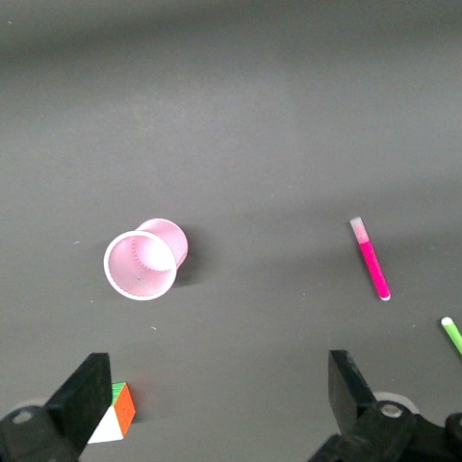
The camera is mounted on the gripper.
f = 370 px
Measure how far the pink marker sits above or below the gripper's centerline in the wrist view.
Approximately 3.6 cm up.
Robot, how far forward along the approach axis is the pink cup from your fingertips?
The pink cup is 36.5 cm ahead.
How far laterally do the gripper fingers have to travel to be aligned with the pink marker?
It's 17.3 cm to the right.
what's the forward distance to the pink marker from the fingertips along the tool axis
36.5 cm or so.
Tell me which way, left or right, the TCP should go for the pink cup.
Looks like left.
